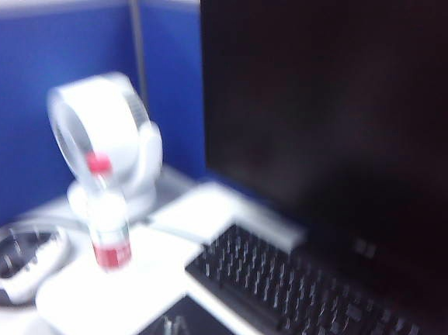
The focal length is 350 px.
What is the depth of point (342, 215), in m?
0.493
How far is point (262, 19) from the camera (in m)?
0.443
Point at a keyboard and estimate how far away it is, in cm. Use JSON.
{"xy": [310, 310], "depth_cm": 53.9}
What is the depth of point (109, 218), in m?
0.541
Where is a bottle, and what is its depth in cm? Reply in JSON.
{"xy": [107, 207], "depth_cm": 53.7}
